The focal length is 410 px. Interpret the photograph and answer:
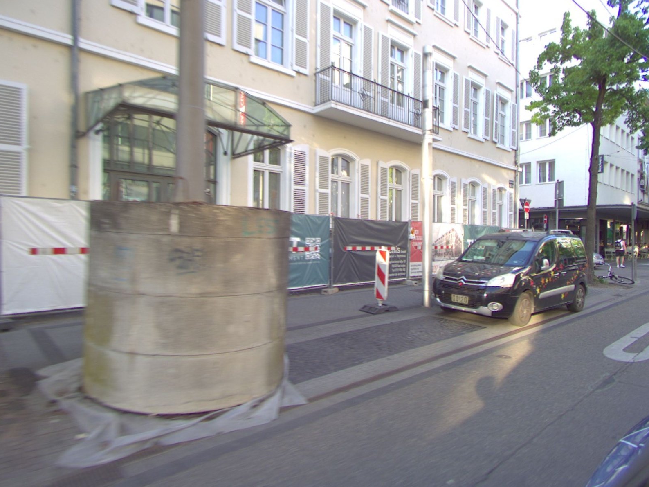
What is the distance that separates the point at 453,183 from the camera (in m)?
16.3

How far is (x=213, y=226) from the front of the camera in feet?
11.7

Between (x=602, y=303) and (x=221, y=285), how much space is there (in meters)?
10.6

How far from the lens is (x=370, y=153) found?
510 inches

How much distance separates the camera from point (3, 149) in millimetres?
6542

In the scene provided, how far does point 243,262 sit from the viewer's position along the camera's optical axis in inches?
148

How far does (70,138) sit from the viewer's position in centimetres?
718

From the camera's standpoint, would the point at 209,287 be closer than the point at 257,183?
Yes

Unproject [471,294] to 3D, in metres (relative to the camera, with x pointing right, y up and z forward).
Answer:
(2.74, -0.91, 7.72)

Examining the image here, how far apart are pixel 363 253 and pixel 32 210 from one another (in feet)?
25.7

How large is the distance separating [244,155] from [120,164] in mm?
2842

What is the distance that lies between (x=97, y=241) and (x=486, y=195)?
17.7 meters

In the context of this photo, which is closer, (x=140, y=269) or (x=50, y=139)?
(x=140, y=269)

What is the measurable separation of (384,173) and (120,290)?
35.5 ft

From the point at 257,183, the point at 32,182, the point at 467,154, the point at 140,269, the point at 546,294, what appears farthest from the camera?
the point at 467,154

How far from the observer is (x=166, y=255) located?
3.49 metres

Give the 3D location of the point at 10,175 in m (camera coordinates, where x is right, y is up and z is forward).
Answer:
(-5.31, 1.11, 6.62)

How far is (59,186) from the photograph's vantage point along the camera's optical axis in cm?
718

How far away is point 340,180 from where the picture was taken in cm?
1229

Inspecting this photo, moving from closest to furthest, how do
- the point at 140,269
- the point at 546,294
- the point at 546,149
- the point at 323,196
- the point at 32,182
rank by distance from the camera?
the point at 140,269, the point at 32,182, the point at 546,294, the point at 323,196, the point at 546,149

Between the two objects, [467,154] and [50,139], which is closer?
[50,139]

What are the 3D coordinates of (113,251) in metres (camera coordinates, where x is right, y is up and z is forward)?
(-1.90, -0.07, 3.57)

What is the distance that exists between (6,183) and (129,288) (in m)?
4.96
